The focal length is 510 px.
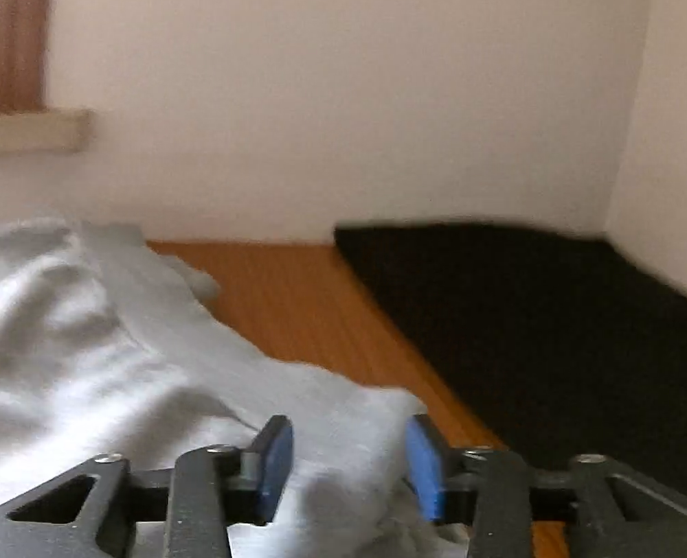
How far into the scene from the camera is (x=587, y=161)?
541mm

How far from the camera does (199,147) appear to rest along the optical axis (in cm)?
39.7

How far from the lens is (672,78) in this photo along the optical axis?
452 millimetres

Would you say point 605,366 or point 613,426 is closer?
point 613,426

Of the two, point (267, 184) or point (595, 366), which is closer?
point (595, 366)

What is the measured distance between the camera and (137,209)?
400mm

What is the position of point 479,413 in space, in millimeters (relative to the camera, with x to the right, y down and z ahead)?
(77, 76, 276)

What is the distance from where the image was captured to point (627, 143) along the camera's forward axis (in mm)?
528

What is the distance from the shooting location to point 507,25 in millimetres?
440

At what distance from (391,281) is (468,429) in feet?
0.51

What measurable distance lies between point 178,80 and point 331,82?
0.13m

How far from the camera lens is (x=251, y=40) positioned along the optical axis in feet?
1.23

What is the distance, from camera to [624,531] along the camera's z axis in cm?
6.0

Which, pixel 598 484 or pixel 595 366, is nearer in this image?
pixel 598 484

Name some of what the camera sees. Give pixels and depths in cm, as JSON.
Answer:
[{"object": "orange wooden table", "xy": [292, 285], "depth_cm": 40.3}, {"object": "folded black cloth", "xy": [580, 327], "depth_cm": 36.6}]

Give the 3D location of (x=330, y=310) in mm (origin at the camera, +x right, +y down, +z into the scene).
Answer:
(-10, 23, 375)

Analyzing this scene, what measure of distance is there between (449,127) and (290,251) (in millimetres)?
191

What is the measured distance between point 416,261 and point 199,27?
0.26 meters
